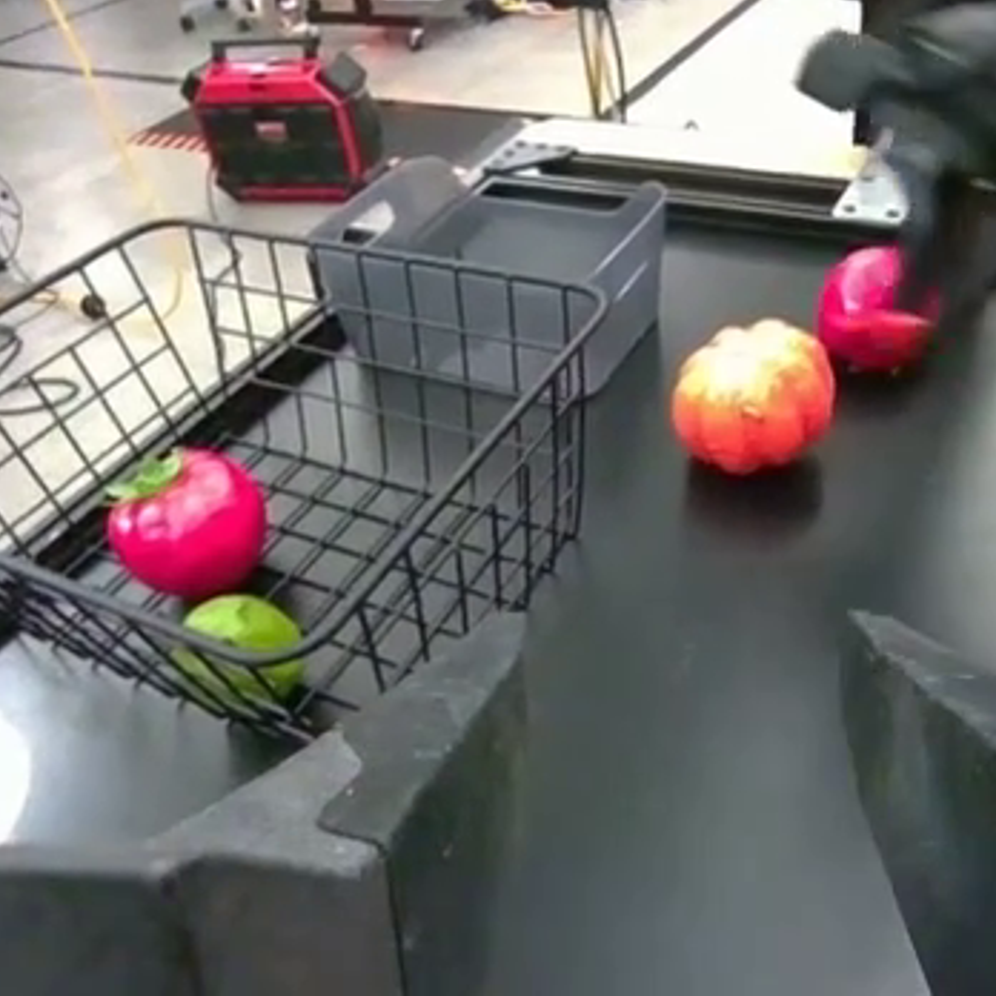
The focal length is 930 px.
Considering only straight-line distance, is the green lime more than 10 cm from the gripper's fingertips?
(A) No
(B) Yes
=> (B)
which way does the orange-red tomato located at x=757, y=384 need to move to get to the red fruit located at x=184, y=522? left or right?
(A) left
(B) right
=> (A)
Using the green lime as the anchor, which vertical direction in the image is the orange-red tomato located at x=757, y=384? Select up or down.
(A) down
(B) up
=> (B)
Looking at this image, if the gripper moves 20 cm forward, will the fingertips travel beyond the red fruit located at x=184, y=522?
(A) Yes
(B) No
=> (B)
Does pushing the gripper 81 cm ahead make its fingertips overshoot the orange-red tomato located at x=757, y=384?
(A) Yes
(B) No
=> (A)
